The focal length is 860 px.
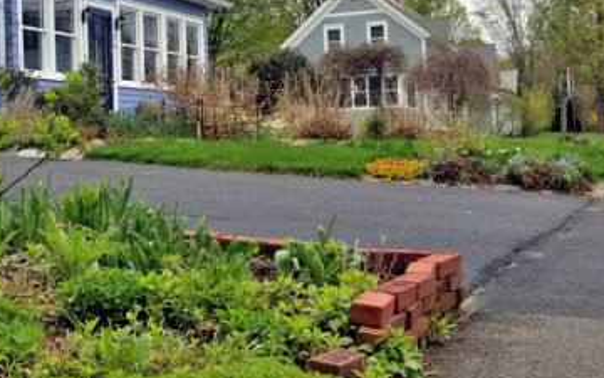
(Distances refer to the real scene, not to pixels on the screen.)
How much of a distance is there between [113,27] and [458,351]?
52.6 ft

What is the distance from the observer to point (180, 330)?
3622mm

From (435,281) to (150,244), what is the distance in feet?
4.74

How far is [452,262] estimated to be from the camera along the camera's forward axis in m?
4.70

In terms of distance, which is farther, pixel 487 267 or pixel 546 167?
pixel 546 167

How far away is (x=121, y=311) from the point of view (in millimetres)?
3556

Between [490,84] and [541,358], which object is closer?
[541,358]

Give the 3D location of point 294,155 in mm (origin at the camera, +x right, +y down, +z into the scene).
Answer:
(-116, -507, 12824)

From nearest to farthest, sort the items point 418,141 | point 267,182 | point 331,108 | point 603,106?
point 267,182
point 418,141
point 331,108
point 603,106

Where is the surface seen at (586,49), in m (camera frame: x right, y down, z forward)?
(13.53, -6.66, 41.15)

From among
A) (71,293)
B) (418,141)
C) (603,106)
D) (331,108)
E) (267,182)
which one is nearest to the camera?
(71,293)

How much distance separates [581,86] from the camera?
4431 cm

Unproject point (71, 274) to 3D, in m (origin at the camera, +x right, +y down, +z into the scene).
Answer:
(-1.05, 0.39, 3.89)

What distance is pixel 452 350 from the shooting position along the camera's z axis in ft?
13.7

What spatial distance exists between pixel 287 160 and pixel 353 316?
8.89 m

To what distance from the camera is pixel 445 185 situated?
11.8 m

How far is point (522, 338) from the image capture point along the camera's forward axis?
4.32 m

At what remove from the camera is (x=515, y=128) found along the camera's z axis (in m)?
32.9

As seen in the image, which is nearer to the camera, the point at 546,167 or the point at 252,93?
the point at 546,167

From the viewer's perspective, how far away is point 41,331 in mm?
3140

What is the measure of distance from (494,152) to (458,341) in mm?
9110

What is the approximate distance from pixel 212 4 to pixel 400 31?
14.5 meters

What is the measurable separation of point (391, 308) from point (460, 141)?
10.1 meters
